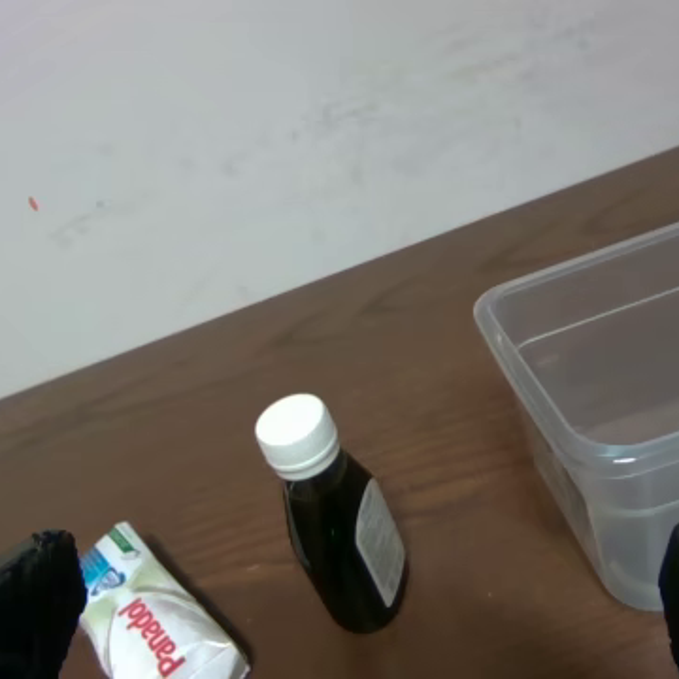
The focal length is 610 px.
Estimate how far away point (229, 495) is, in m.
0.393
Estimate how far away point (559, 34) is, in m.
0.547
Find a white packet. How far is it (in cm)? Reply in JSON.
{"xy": [157, 638], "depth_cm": 27.4}
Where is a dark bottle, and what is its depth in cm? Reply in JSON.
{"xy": [346, 540], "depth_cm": 25.2}
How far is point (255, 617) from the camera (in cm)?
30.7
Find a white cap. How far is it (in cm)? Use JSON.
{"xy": [297, 427], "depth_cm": 23.7}
